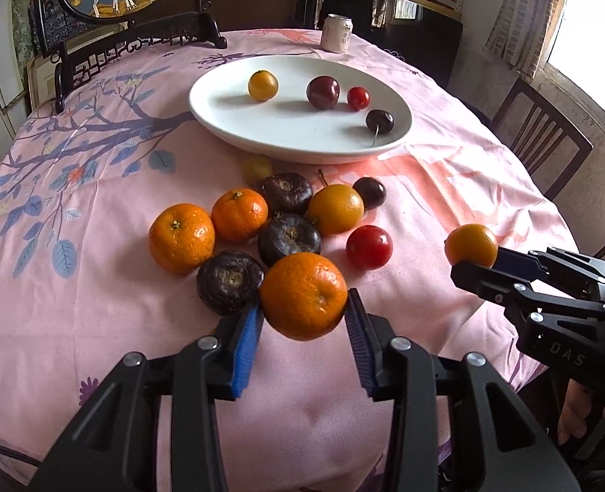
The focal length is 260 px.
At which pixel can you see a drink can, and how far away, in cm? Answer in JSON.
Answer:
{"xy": [337, 34], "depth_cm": 41.3}

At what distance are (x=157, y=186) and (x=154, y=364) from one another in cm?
16.9

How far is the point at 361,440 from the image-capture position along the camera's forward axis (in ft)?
0.360

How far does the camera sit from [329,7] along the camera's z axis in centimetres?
186.4

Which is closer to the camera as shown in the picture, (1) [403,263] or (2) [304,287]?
(2) [304,287]

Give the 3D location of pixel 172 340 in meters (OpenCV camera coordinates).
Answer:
(-0.077, 0.057, 0.132)

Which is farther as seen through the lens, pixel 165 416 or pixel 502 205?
pixel 502 205

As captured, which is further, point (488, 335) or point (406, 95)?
point (406, 95)

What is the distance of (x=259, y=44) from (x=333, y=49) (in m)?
0.164

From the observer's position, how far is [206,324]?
0.142 meters

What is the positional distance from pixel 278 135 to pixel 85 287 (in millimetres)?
217

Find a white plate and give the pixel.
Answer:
(286, 138)

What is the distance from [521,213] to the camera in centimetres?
21.8

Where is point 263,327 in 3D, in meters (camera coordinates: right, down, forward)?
(-0.023, 0.048, 0.146)

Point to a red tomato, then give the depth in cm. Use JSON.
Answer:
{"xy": [369, 247], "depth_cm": 15.9}

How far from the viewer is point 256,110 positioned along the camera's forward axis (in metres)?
0.259

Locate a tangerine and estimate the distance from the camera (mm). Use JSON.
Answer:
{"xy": [303, 296], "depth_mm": 103}

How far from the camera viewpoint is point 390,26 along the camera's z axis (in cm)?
168.8

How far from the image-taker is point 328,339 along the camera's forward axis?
5.73 inches

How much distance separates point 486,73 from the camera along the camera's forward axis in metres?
0.960

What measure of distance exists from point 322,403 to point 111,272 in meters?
0.162
